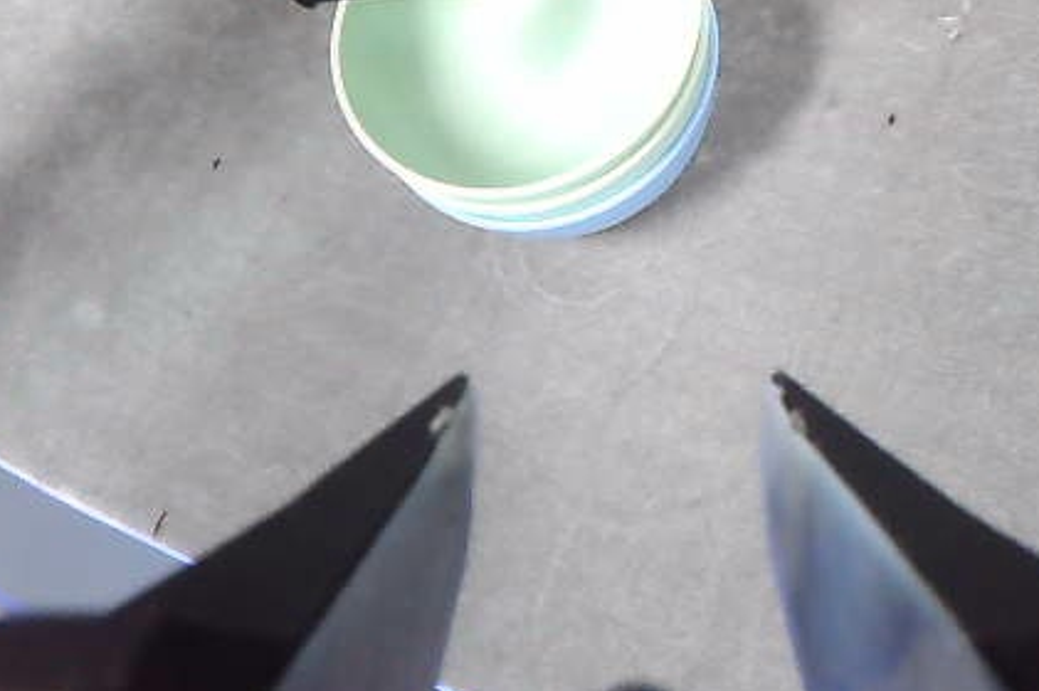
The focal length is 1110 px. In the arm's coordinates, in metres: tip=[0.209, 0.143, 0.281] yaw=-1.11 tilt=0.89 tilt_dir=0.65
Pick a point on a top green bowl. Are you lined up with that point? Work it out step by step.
Top green bowl: at (517, 87)
Where the gripper would land if lowered vertically: (801, 648)
Gap right in the picture: about -0.098 m
Gap up in the picture: about 0.212 m
Picture right, in the arm's axes = (cos(yaw), sin(yaw)) = (cos(-1.11), sin(-1.11)) = (0.445, -0.896)
Picture up, in the arm's axes = (-sin(yaw), cos(yaw)) = (0.896, 0.445)
Move = gap right * picture right + gap up * picture up = -0.098 * (0.445, -0.896) + 0.212 * (0.896, 0.445) = (0.146, 0.182) m
Target = tip + move = (0.209, 0.143) + (0.146, 0.182) = (0.355, 0.325) m
Length of the move = sqrt(0.146^2 + 0.182^2) = 0.233 m
Lined up (within 0.02 m)? 0.233 >= 0.02, so no
